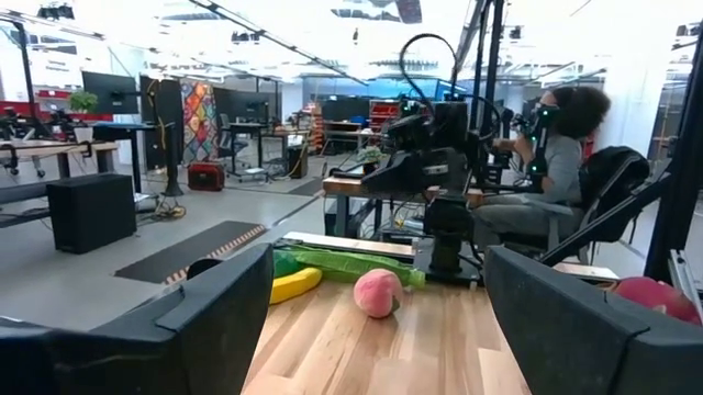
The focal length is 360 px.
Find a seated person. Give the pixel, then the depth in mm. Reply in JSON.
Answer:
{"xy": [555, 165], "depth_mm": 1775}

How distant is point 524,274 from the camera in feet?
0.281

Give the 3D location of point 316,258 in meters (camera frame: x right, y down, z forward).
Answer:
(-0.072, 0.114, 0.697)

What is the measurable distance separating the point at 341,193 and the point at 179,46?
5170mm

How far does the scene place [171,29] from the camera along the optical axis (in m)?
5.418

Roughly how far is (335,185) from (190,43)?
5.068m

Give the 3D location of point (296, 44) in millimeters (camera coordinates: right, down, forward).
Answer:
(-879, -2376, 5397)

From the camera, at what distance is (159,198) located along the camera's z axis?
13.404ft

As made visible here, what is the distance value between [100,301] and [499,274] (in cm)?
267.5

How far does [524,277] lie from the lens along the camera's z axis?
86 mm

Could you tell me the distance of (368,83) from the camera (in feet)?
17.949

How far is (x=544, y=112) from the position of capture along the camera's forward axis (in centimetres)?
176.1

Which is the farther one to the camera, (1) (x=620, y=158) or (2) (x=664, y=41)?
(2) (x=664, y=41)

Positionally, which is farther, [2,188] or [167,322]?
[2,188]

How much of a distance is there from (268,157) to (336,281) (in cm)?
576.6

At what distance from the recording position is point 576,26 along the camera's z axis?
421.9 centimetres

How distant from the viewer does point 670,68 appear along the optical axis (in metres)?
3.295

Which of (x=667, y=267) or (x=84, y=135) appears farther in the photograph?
(x=84, y=135)
